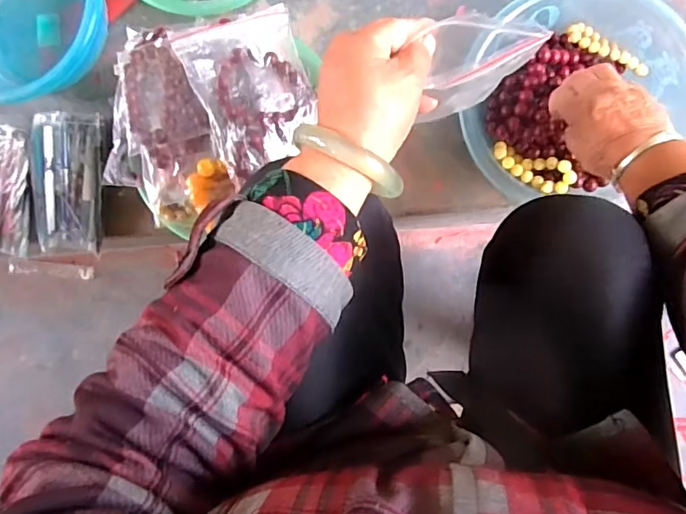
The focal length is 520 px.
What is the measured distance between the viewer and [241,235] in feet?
0.95

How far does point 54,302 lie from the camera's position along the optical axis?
858mm

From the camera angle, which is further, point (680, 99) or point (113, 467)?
point (680, 99)

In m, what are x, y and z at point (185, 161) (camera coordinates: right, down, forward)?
(-0.151, -0.093, 0.499)

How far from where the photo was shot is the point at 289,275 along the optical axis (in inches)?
11.16

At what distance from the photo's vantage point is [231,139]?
0.49m

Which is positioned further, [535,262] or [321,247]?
[535,262]

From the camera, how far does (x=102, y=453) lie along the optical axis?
10.22 inches

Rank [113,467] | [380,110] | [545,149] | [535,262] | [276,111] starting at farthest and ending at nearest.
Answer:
[545,149], [276,111], [535,262], [380,110], [113,467]

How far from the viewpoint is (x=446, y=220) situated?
1.977 feet

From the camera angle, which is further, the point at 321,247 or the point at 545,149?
the point at 545,149

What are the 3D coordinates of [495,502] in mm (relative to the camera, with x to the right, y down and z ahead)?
(65, 104, 219)

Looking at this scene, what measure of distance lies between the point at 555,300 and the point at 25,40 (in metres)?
0.69

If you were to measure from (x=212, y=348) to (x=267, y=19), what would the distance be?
35.6cm

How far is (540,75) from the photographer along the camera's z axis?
0.53m

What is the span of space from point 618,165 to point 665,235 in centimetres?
10.1

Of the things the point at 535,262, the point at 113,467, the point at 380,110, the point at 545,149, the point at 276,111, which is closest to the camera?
the point at 113,467

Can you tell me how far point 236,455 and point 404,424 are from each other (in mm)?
117

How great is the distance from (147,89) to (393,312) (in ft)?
1.06

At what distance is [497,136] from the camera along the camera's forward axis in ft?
1.83

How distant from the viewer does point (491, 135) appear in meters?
0.56

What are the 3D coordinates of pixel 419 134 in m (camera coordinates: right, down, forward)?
(0.087, -0.139, 0.582)

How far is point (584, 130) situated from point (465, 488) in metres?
0.35
